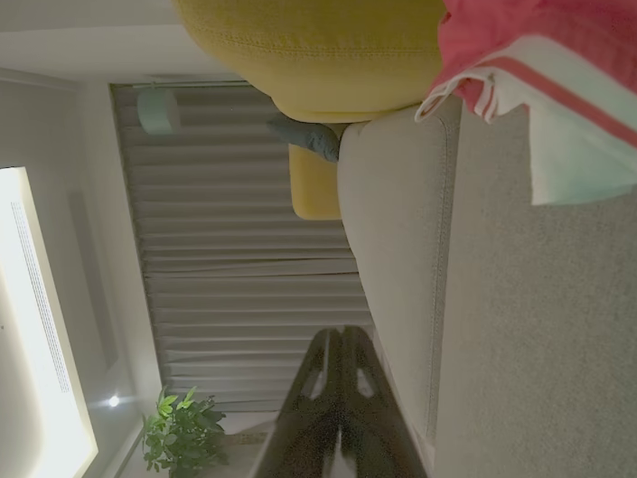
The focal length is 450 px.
Between point (x=180, y=348) and point (x=396, y=326), the nearer to the camera turns out to be point (x=396, y=326).
The estimated distance from point (x=102, y=89) to point (x=180, y=348) is 2.1 m.
The camera depth at point (x=232, y=306) is 3.9 m.
The camera is separated from point (x=102, y=89) by 3.4 m.
The depth of point (x=226, y=191) is 3.7 m.
Point (x=3, y=8) appears at a camera distance of 1.7 m.
Point (x=330, y=304) sits 3.9 m from the camera.
Measured in 3D, the distance from point (x=3, y=8) to point (x=330, y=304) is 2.9 m.
